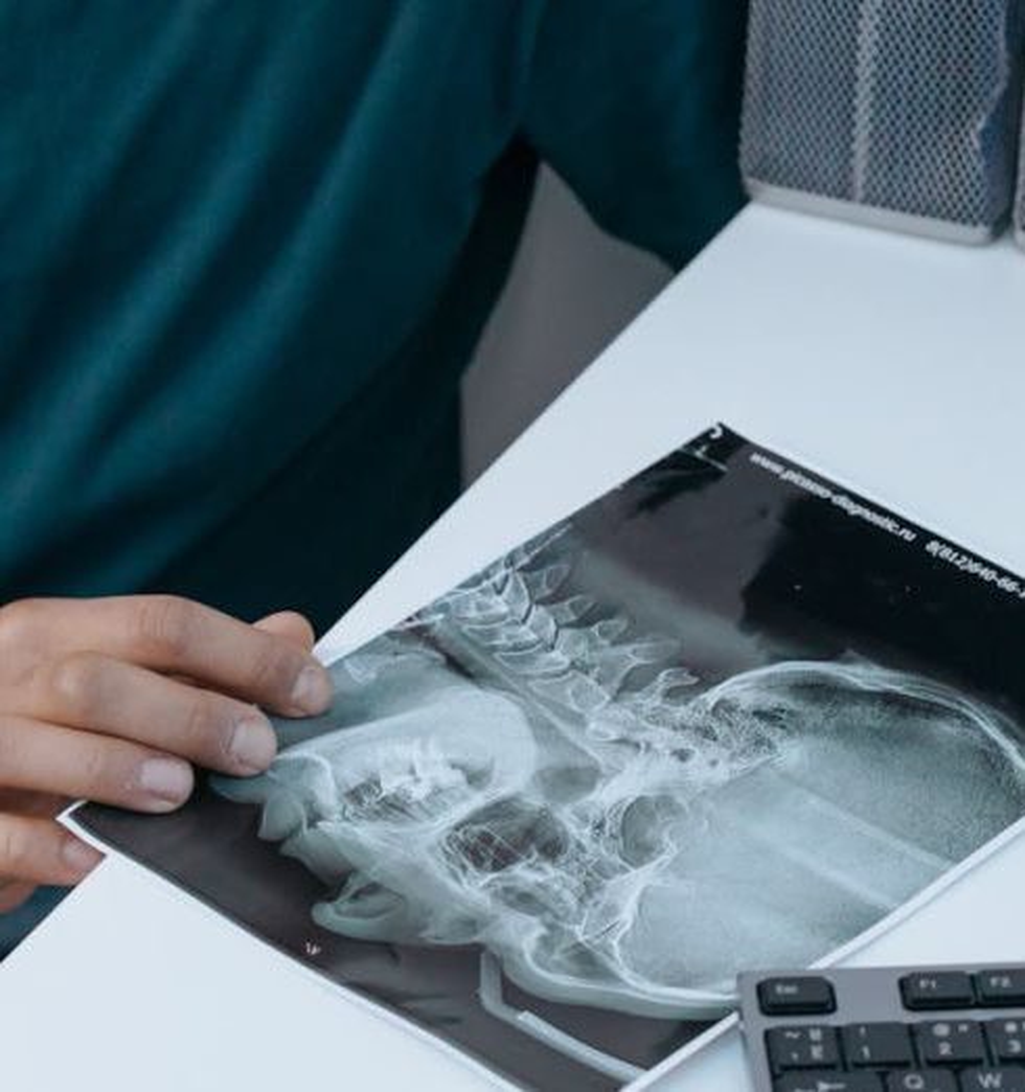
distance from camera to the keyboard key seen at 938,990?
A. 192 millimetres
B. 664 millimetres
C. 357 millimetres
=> B
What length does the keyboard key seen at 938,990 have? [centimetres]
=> 1.6 centimetres
